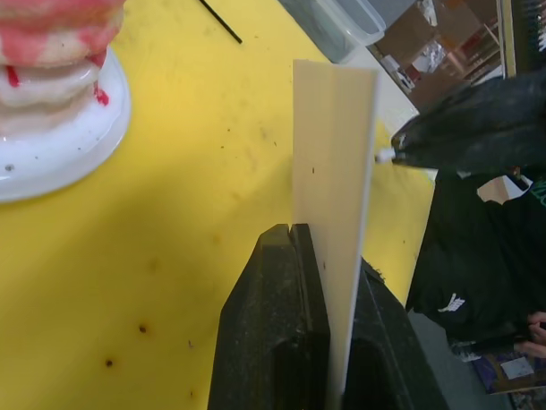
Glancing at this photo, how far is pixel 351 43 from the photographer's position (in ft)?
1.263

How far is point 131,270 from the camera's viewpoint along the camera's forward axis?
0.422 feet

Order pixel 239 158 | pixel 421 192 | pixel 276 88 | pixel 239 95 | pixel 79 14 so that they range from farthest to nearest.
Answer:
pixel 421 192 > pixel 276 88 > pixel 239 95 > pixel 239 158 > pixel 79 14

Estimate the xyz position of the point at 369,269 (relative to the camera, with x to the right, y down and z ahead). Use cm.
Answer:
(1.9, 1.3, 7.1)

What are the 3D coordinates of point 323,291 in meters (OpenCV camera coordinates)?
(0.009, 0.016, 0.066)

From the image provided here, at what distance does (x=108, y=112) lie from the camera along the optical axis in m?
0.144

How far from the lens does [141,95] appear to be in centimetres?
17.8

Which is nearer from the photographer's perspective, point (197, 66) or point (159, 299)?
point (159, 299)

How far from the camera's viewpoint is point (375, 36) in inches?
15.81

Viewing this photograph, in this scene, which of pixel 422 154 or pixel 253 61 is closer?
pixel 422 154

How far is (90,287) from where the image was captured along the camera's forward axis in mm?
117

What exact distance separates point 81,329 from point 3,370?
2.1cm

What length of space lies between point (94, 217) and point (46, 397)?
0.196 ft

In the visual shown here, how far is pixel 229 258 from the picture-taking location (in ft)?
0.529

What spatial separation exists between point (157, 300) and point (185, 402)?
0.119 feet

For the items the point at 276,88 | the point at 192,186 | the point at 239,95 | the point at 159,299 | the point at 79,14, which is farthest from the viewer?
the point at 276,88

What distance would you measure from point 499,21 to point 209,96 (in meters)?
0.149

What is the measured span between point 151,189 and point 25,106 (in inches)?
2.23

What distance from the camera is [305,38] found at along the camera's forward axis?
38.0 cm

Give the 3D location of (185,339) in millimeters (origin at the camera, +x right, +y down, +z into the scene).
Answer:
(-32, 50, 129)

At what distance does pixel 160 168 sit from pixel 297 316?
0.120 m

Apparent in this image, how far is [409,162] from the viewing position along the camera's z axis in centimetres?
11.6
